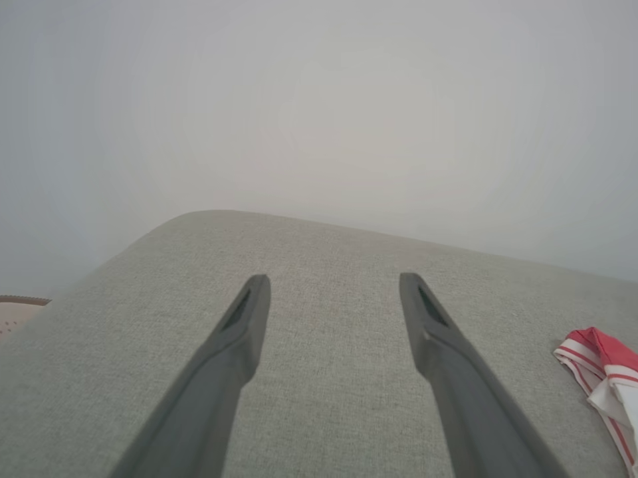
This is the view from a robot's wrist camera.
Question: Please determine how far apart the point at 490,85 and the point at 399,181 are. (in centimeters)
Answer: Measured point to point, the point at 490,85 and the point at 399,181 are 22.2 cm apart.

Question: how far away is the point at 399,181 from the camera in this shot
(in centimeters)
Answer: Relative to the camera, the point at 399,181 sits at a depth of 63.2 cm.

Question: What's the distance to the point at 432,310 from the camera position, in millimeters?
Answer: The range from the camera to the point at 432,310 is 87 mm.

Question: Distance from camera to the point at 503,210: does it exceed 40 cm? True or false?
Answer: true

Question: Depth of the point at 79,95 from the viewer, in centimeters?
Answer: The distance between the lens and the point at 79,95 is 64.5 cm.

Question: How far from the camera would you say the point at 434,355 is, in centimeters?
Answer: Looking through the camera, the point at 434,355 is about 7.5 cm away.

